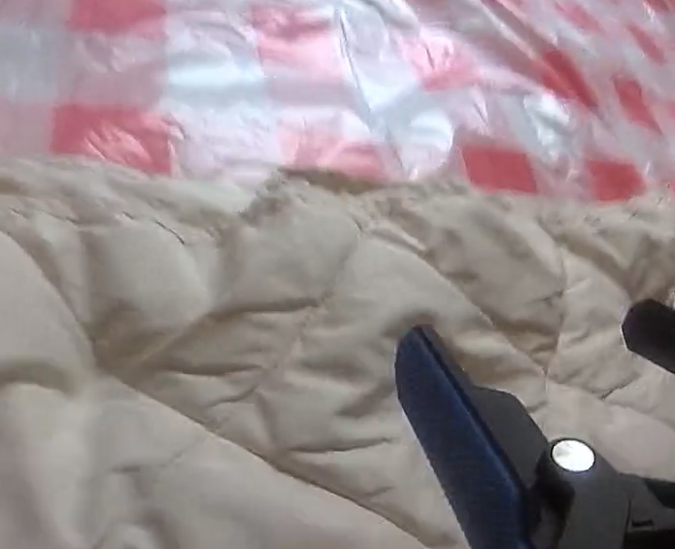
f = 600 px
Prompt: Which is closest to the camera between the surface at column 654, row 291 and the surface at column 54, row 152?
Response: surface at column 54, row 152

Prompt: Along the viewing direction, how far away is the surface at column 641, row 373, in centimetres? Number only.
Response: 28.0

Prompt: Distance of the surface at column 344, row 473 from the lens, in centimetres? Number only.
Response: 19.3

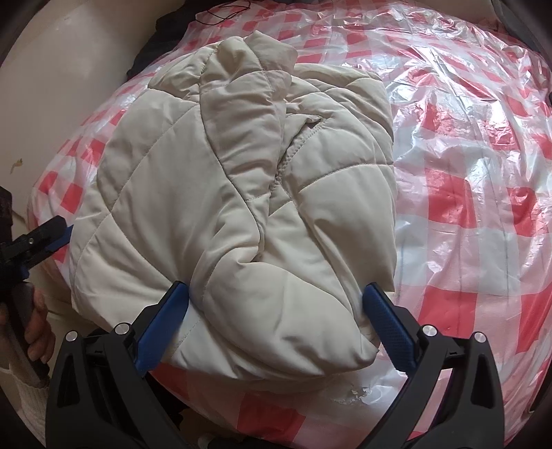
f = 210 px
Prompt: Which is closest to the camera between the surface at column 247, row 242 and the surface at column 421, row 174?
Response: surface at column 247, row 242

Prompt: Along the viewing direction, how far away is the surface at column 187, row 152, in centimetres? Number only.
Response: 12.0

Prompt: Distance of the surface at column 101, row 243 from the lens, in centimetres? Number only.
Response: 11.2

